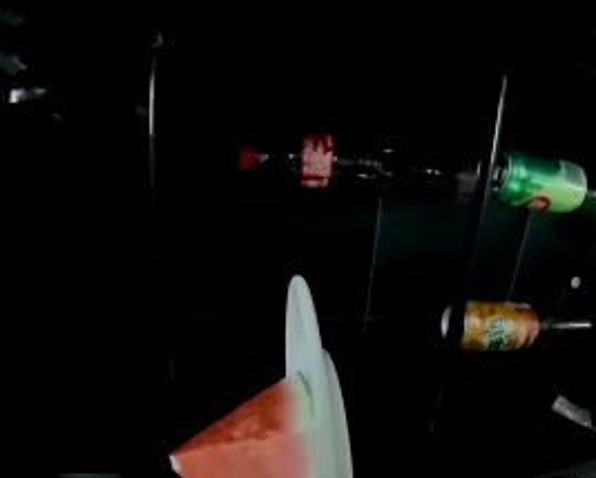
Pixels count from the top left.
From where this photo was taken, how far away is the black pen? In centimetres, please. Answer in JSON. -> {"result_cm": null}
